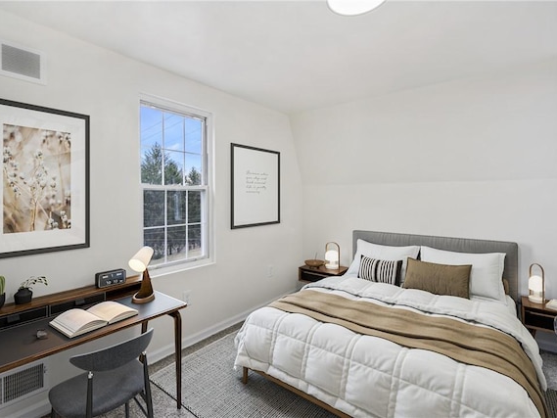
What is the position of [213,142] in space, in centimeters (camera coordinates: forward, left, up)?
(316, 68, 69)

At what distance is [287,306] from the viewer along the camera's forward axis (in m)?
2.45

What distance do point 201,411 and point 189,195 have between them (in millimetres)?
1851

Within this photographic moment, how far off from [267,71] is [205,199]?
1391mm

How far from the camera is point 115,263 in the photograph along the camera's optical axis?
2419 millimetres

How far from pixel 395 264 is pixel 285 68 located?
2.22 meters

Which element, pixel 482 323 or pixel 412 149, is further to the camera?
pixel 412 149

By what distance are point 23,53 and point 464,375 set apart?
3.23 m

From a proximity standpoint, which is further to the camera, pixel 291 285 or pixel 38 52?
pixel 291 285

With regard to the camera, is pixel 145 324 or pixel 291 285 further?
pixel 291 285

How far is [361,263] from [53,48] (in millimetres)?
3282

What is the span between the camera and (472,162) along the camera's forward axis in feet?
10.3

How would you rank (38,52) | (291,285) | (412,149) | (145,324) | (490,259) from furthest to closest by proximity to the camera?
(291,285) > (412,149) > (490,259) > (145,324) > (38,52)

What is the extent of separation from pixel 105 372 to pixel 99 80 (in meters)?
2.04

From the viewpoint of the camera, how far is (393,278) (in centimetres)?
310

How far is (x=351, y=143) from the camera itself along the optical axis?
3.77 metres

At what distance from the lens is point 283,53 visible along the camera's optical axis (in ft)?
7.70

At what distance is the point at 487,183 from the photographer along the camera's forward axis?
3.15 metres

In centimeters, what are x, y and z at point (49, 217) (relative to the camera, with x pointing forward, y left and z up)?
(206, 156, -6)

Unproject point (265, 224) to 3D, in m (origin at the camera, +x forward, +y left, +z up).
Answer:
(3.82, 0.16, -0.20)

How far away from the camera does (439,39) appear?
7.01ft

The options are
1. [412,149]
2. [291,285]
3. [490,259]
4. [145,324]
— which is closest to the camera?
[145,324]

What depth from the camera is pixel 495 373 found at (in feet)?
5.17
